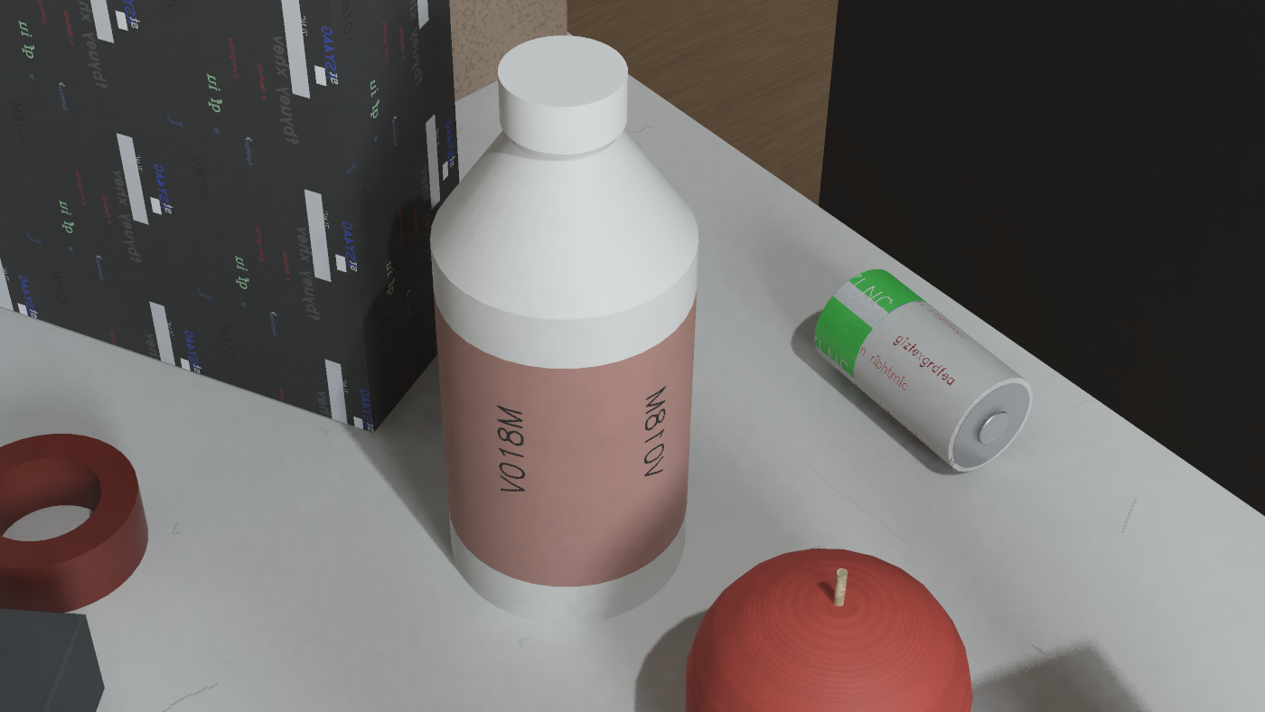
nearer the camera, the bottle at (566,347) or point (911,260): bottle at (566,347)
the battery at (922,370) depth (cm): 55.9
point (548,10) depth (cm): 72.2
